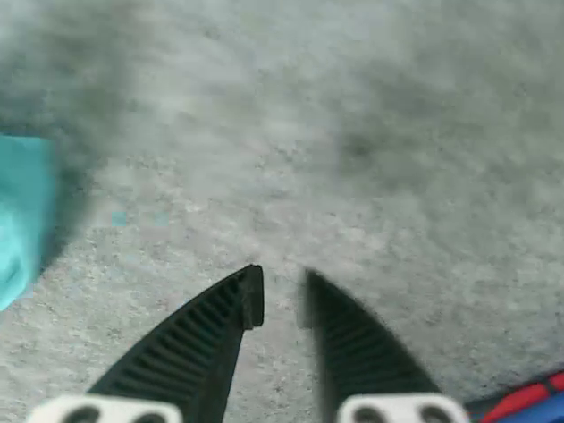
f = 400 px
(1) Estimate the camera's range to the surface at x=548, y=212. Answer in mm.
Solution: Around 152 mm.
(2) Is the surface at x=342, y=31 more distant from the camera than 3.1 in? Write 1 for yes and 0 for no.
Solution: 1
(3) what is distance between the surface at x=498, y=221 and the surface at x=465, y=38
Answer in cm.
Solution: Best guess: 7.0 cm.
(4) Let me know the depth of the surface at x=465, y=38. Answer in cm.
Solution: About 12.7 cm from the camera.
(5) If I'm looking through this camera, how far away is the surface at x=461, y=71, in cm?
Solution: 13.2 cm or so.
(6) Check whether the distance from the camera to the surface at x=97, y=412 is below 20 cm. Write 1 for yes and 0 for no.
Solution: 1
